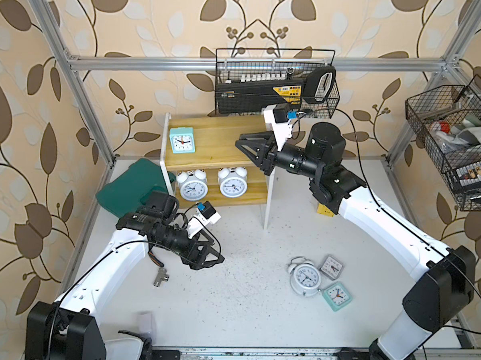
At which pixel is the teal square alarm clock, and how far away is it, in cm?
(183, 139), 75.8 cm
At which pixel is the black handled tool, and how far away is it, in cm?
(314, 79), 85.6 cm
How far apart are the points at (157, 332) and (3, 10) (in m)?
0.896
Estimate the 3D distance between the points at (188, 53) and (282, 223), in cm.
63.6
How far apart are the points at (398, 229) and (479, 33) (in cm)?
72.7
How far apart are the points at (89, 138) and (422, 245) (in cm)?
111.5
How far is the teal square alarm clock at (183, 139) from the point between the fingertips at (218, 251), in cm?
30.5
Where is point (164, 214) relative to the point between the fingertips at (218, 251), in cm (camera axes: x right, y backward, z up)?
-11.5, 11.6, 10.7
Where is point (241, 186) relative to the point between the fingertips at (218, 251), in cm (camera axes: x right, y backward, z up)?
6.3, -10.2, 17.1
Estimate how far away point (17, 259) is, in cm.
75.1
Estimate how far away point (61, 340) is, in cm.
45.1
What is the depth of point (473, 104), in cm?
80.2
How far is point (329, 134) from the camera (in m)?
0.562
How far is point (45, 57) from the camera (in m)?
0.873
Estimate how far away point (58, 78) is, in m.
0.933
